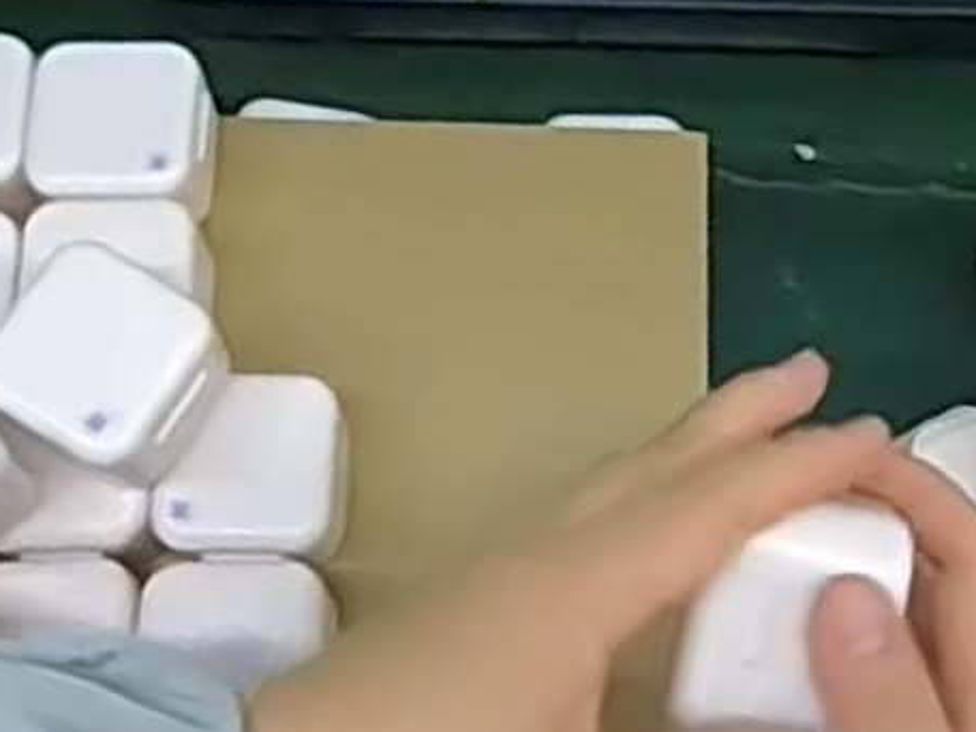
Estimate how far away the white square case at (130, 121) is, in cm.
55.0
